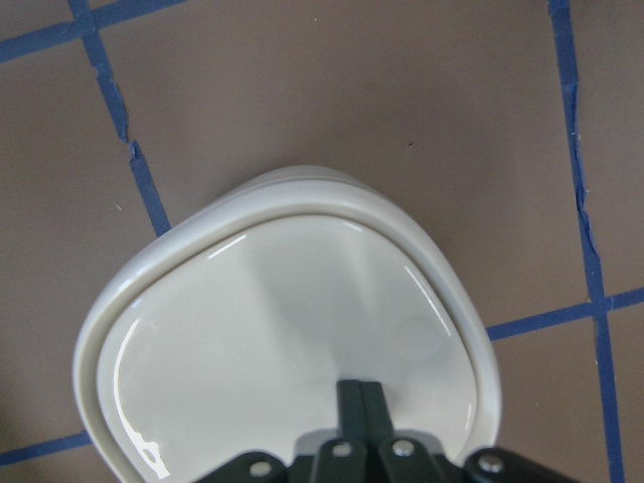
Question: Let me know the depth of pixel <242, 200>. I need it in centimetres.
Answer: About 14.1 centimetres.

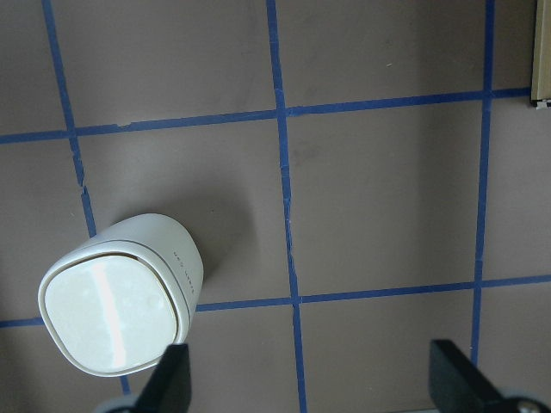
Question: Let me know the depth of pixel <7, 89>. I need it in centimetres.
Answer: About 44.6 centimetres.

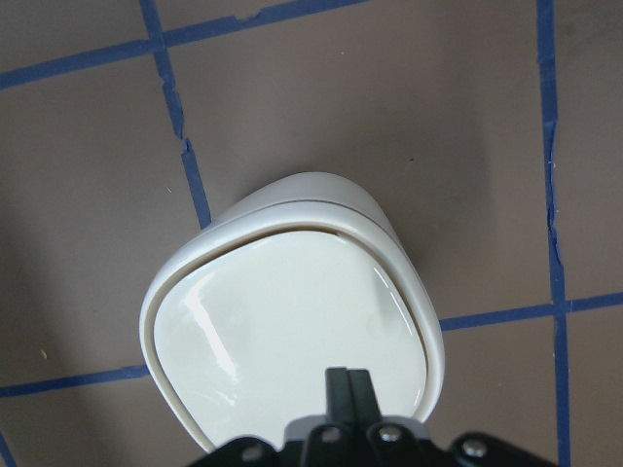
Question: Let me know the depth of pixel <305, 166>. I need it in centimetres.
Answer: About 31.3 centimetres.

